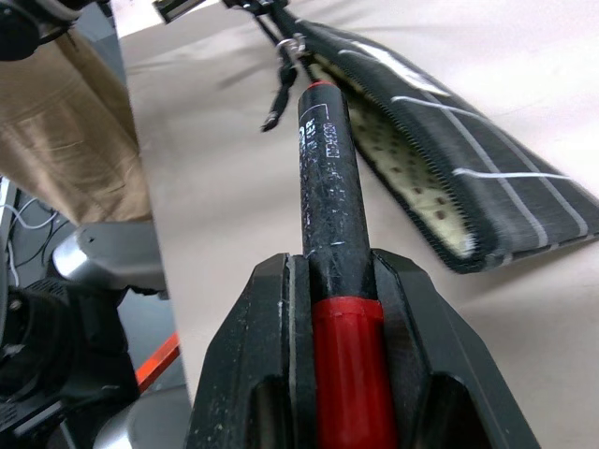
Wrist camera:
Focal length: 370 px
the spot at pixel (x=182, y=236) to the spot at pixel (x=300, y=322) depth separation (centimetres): 16.6
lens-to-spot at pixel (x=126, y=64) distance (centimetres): 36.6
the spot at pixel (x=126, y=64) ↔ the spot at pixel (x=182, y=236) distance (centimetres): 23.6
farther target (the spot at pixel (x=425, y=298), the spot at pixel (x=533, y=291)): spot at pixel (x=533, y=291)
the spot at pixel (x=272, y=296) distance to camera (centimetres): 6.9
